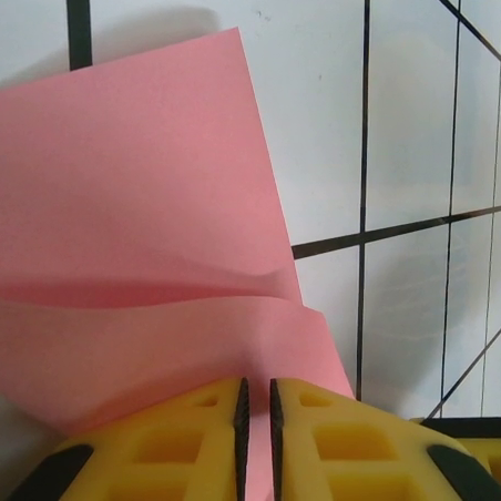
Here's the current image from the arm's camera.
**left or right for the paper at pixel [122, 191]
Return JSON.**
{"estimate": "left"}

